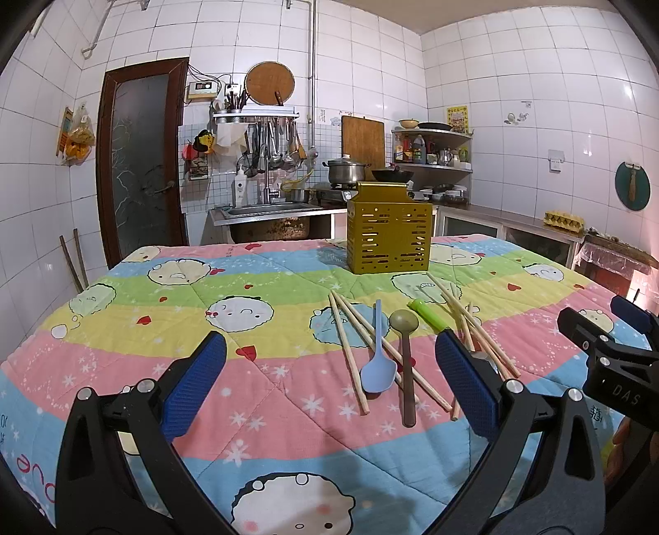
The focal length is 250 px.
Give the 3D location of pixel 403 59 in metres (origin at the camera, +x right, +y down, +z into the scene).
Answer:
(0.741, -2.032, 1.868)

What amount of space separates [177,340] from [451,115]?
2636mm

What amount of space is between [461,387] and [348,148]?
2014 millimetres

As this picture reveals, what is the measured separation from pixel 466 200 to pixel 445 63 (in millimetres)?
1466

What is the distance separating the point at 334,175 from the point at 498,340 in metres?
1.47

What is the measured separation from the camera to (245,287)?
0.39m

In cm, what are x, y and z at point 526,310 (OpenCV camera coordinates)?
(29.1, 7.2, 28.7)

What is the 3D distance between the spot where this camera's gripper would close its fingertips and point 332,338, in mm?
147

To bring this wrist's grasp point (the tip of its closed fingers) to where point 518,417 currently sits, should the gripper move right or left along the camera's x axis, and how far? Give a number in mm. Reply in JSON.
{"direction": "right", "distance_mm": 53}

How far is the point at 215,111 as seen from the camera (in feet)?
4.25

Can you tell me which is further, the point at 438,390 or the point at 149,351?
the point at 149,351

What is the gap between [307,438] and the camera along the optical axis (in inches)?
5.83

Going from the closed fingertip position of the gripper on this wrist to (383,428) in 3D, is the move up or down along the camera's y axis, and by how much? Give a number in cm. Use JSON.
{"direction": "down", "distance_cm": 8.6}

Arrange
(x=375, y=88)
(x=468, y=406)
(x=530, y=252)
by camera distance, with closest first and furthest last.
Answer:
(x=468, y=406) → (x=530, y=252) → (x=375, y=88)

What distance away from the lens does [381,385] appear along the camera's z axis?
186mm

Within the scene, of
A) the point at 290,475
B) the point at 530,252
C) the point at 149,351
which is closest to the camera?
the point at 290,475

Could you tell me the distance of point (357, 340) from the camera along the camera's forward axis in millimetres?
263

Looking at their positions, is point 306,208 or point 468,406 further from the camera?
point 306,208

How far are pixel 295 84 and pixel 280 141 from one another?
1.618ft

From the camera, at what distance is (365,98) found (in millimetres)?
1819

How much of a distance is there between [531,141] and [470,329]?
2.05 m

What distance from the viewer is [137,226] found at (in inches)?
52.37

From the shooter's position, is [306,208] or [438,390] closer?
[438,390]

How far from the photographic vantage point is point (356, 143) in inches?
74.13

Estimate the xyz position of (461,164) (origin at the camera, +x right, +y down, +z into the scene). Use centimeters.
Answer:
(114.6, -84.7, 187.5)

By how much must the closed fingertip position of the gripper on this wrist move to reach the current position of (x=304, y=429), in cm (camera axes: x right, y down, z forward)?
(-1.8, 8.7, 2.6)

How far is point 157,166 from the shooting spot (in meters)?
1.29
